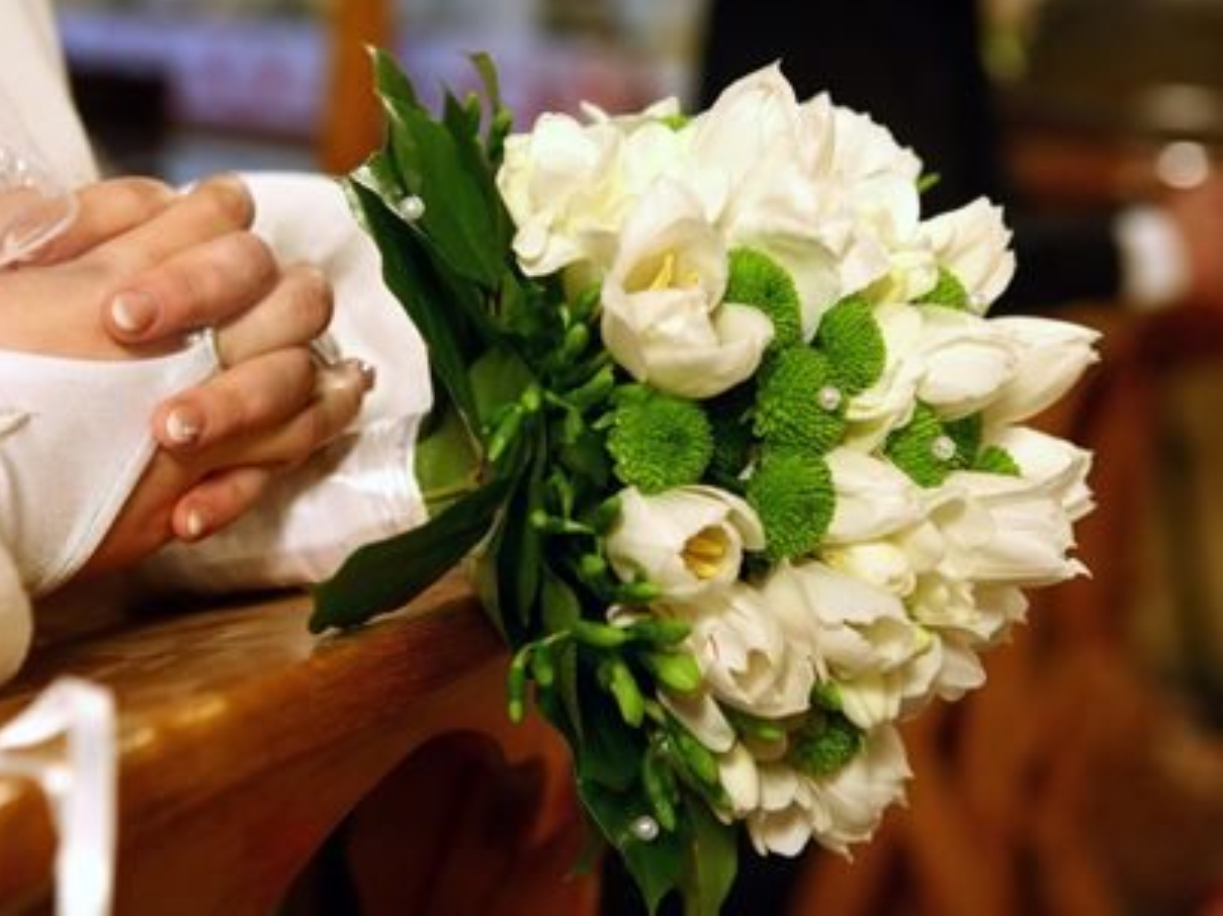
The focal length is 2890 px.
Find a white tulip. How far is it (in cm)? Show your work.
Position in the image: (678, 301)
Edge pixels: (644, 195), (708, 395)
Size in pixels = sqrt((708 - 644)^2 + (395 - 195)^2) = 210 px
True size: about 5.1 cm
Depth = focal length * true size / size in pixels = 2890 * 5.1 / 210 = 70.2 cm
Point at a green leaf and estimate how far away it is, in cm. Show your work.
Position in the image: (417, 292)
Edge pixels: (356, 183), (474, 410)
Size in pixels = sqrt((474 - 356)^2 + (410 - 183)^2) = 256 px
True size: about 6.5 cm
Depth = focal length * true size / size in pixels = 2890 * 6.5 / 256 = 73.4 cm
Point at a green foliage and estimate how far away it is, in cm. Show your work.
Position in the image: (405, 562)
Edge pixels: (311, 623), (508, 495)
Size in pixels = sqrt((508 - 311)^2 + (623 - 495)^2) = 235 px
True size: about 5.8 cm
Depth = focal length * true size / size in pixels = 2890 * 5.8 / 235 = 71.3 cm
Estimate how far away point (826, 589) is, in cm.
71.4
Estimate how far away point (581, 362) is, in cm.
73.1
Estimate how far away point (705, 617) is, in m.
0.713
